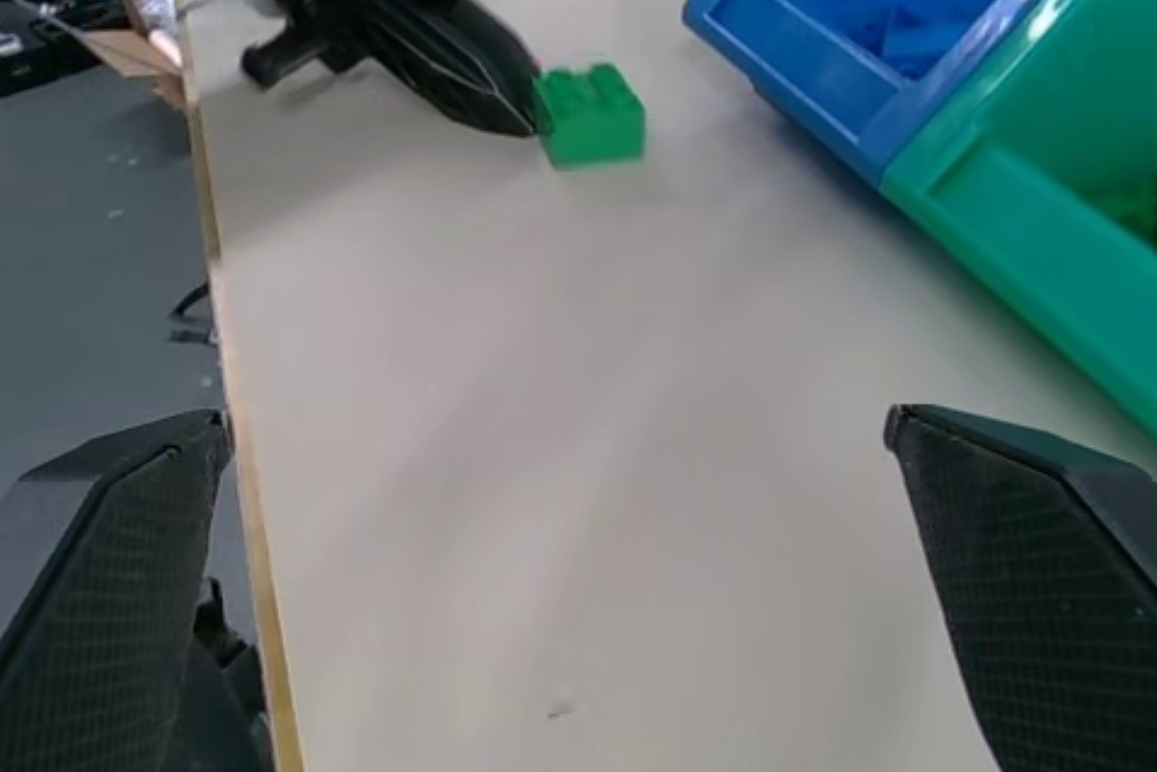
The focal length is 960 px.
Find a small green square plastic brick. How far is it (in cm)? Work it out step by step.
Position in the image: (589, 110)
Endpoints: (537, 121), (643, 109)
Span in pixels = √((643 - 537)² + (121 - 109)²) = 107 px
Real span ≈ 3.6 cm
Distance from the camera = focal length × real span / span in pixels = 960 × 3.6 / 107 = 32.3 cm
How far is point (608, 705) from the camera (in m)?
0.188
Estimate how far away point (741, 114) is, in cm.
34.6
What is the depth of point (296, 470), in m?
0.233
